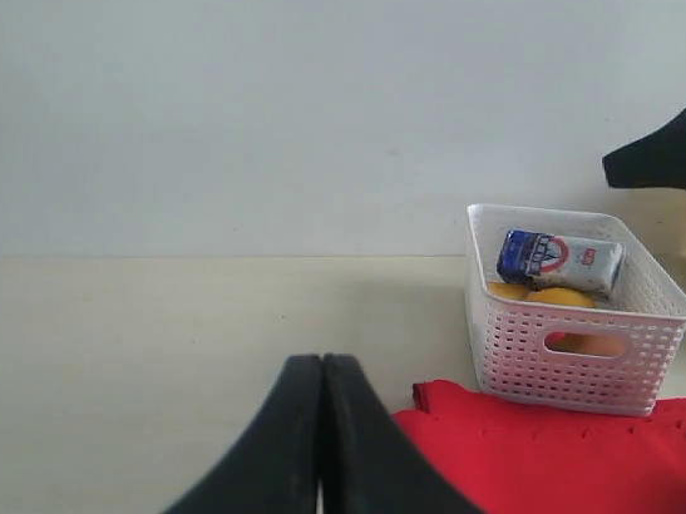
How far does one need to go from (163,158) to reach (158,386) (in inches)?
10.76

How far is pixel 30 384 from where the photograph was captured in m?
0.51

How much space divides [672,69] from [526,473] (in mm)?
469

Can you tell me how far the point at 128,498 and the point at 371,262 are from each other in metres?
0.40

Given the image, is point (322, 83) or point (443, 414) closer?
point (443, 414)

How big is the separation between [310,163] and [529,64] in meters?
0.25

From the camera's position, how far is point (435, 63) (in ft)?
2.09

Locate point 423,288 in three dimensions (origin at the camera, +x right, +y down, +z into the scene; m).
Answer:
(0.087, 0.035, 0.678)

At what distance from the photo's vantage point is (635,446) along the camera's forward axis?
445 mm

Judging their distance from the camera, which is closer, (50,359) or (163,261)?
(50,359)

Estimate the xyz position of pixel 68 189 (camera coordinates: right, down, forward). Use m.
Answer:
(-0.308, -0.075, 0.684)

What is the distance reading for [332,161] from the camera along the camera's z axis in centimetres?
68.3

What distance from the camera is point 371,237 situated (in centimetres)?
73.2

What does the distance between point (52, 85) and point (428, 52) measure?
1.278ft

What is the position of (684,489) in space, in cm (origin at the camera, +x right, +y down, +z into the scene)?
(21.6, 14.7, 41.0)

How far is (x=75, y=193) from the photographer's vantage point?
68.6cm

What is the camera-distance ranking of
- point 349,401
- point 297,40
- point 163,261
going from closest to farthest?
point 349,401 → point 297,40 → point 163,261

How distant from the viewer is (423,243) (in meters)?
0.74

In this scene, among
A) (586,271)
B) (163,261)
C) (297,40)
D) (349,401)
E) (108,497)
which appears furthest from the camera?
(163,261)

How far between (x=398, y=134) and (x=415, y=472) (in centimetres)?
61.8

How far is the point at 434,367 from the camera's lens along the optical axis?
545mm

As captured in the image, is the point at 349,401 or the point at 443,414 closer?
the point at 349,401

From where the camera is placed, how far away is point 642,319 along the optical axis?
1.396ft
